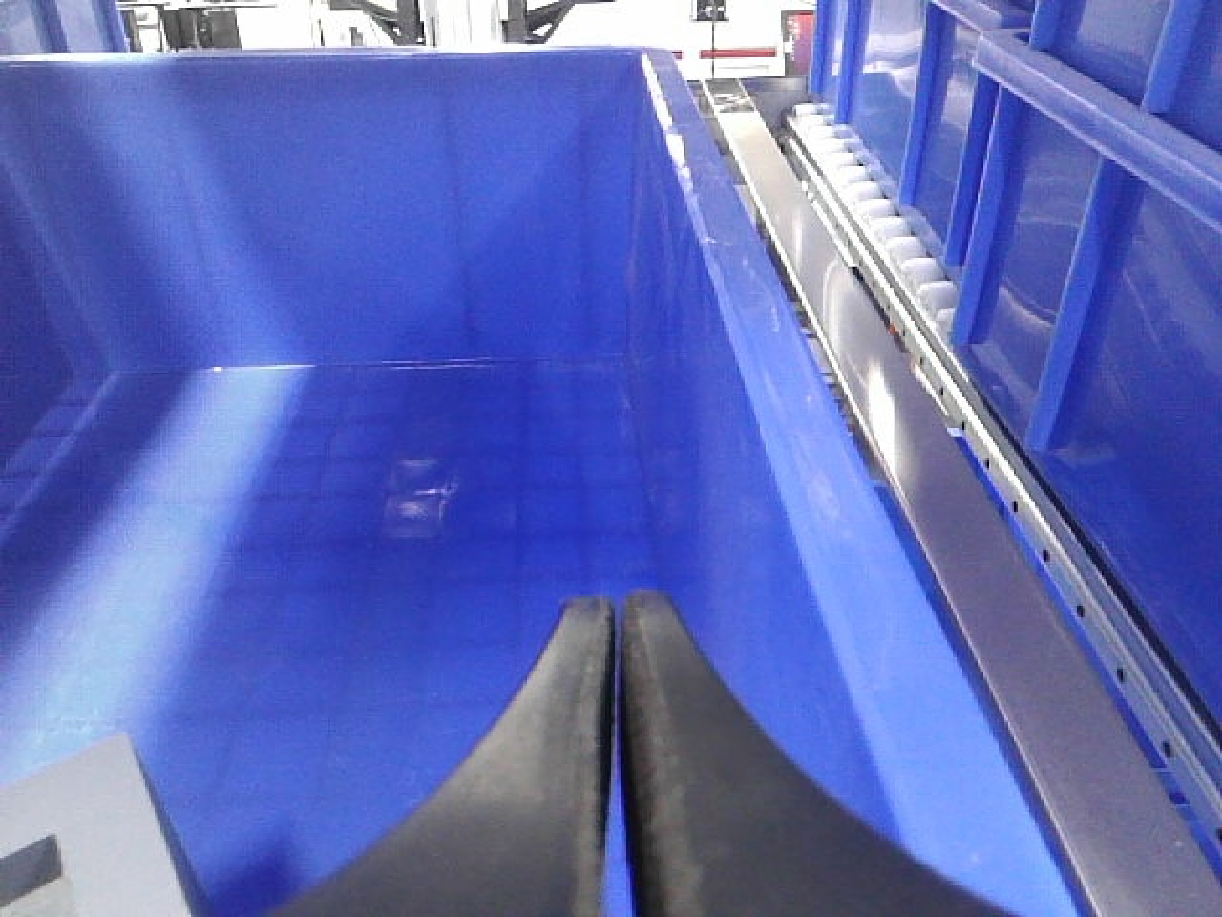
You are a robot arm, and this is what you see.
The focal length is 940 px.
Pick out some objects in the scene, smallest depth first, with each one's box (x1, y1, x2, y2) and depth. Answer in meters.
blue plastic bin: [955, 32, 1222, 720]; 0.406 m
metal roller conveyor rail: [703, 80, 1222, 917]; 0.423 m
blue plastic bin: [0, 50, 1073, 915]; 0.532 m

